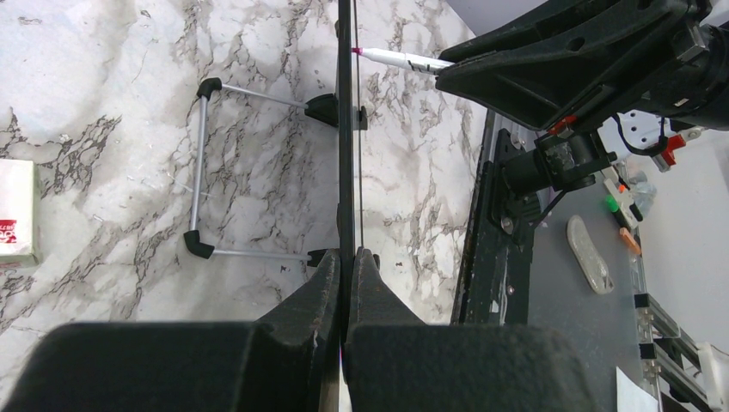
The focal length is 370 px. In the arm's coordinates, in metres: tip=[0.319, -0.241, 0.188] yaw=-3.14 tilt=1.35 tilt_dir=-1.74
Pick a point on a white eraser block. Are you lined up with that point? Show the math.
White eraser block: pixel (19, 175)
Where the gripper would land if lowered straight down: (220, 313)
Error right in the image ≈ -0.129 m
Error up in the image ≈ 0.057 m
Image right, in the arm's axes = (cos(yaw), sin(yaw)) = (cos(-3.14), sin(-3.14)) = (-1.000, -0.002)
Image up, in the arm's axes = (-sin(yaw), cos(yaw)) = (0.002, -1.000)
Move = error right × image right + error up × image up = -0.129 × (-1.000, -0.002) + 0.057 × (0.002, -1.000) = (0.129, -0.057) m
Target = tip + move = (0.319, -0.241) + (0.129, -0.057) = (0.448, -0.298) m
Distance to move = √(0.129² + (-0.057)²) = 0.141 m
Lined up (within 0.02 m)? 0.141 ≥ 0.02, so no
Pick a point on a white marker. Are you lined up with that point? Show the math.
White marker: pixel (424, 64)
Where the gripper would land if lowered straight down: (220, 313)
Error right in the image ≈ 0.056 m
Error up in the image ≈ 0.138 m
Image right, in the arm's axes = (cos(yaw), sin(yaw)) = (cos(-3.14), sin(-3.14)) = (-1.000, -0.002)
Image up, in the arm's axes = (-sin(yaw), cos(yaw)) = (0.002, -1.000)
Move = error right × image right + error up × image up = 0.056 × (-1.000, -0.002) + 0.138 × (0.002, -1.000) = (-0.056, -0.138) m
Target = tip + move = (0.319, -0.241) + (-0.056, -0.138) = (0.263, -0.379) m
Distance to move = √((-0.056)² + (-0.138)²) = 0.149 m
Lined up (within 0.02 m)? 0.149 ≥ 0.02, so no
